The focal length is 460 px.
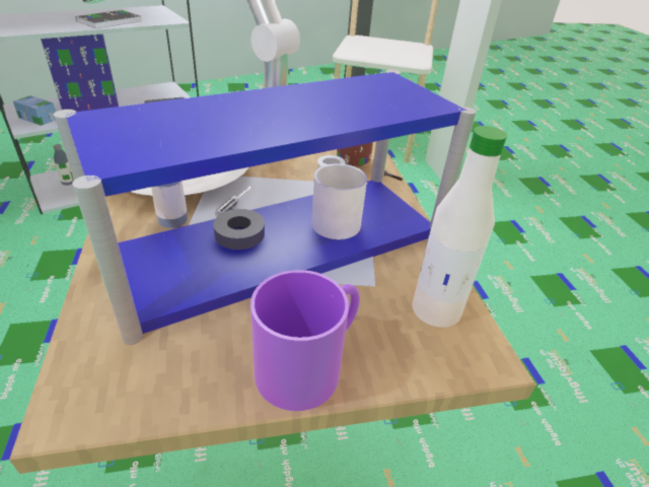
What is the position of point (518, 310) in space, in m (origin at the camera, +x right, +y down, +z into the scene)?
(0.632, 0.219, 1.486)

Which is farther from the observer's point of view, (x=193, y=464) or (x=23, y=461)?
(x=193, y=464)

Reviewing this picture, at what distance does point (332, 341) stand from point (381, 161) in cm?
41.6

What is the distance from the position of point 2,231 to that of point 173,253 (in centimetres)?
142.6

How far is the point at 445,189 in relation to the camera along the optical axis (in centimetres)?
61.8

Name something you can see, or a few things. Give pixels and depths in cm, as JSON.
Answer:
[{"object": "mug", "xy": [299, 315], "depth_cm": 48.0}, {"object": "bottle", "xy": [459, 233], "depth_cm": 45.6}]

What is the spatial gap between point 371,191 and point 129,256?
374mm

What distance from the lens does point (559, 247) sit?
1.78 meters

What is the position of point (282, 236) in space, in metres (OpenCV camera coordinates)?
(-0.058, -0.009, 0.627)

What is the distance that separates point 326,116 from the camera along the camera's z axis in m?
0.52

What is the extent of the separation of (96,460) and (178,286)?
194 mm

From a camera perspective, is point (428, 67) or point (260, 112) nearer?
point (260, 112)

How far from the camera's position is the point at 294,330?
49.4cm

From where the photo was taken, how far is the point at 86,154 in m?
0.41

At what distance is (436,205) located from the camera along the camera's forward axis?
0.64m

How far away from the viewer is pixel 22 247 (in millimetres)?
1579

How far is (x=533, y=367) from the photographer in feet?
4.29

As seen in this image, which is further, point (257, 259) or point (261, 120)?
point (257, 259)
